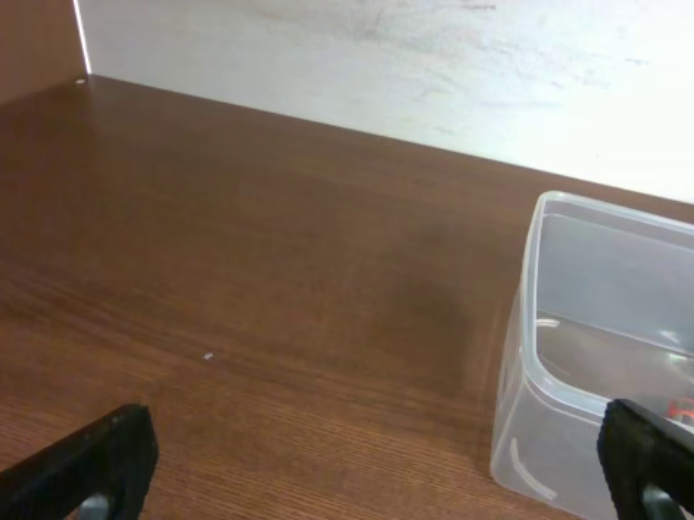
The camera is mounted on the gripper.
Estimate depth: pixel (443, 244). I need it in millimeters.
430
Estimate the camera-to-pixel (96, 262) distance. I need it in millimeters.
375
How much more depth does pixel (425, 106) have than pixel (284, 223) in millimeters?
150
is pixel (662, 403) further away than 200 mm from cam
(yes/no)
Yes.
